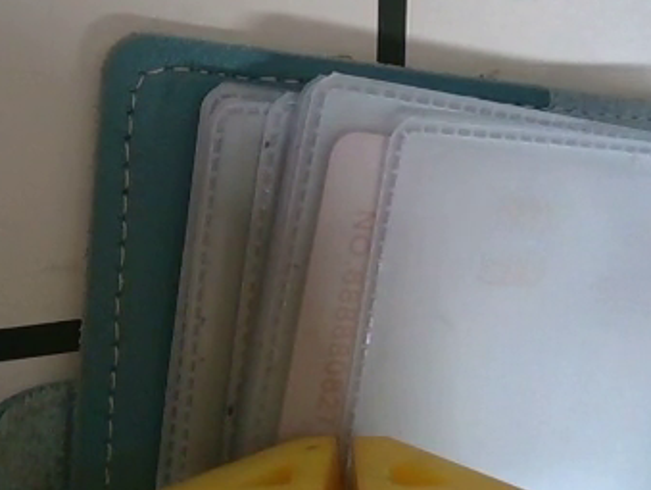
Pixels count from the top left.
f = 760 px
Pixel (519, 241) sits 9.2 centimetres from the camera.
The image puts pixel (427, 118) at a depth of 8.2 centimetres.
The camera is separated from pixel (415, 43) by 9.6 centimetres.
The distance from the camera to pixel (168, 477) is 9.2 centimetres.
